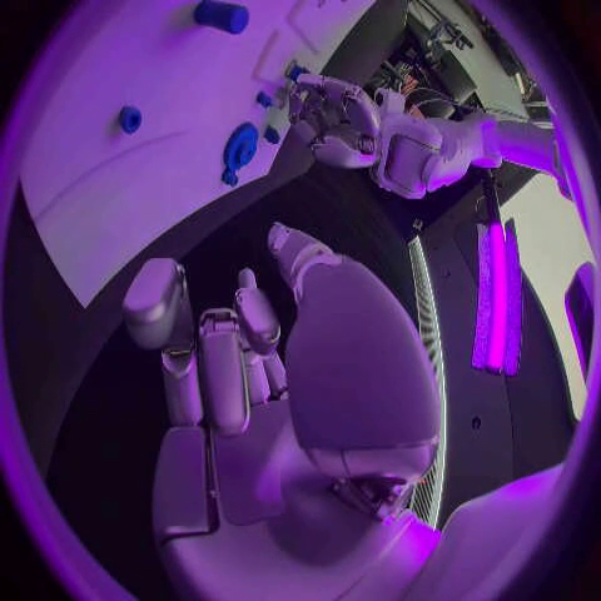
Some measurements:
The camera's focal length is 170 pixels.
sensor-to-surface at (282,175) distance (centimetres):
47
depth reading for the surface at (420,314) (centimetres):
163
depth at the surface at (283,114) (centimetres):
23
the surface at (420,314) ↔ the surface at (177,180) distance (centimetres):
216
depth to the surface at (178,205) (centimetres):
17
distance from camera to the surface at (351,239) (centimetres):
139
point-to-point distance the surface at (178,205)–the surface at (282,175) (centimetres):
38
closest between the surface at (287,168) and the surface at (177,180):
surface at (177,180)
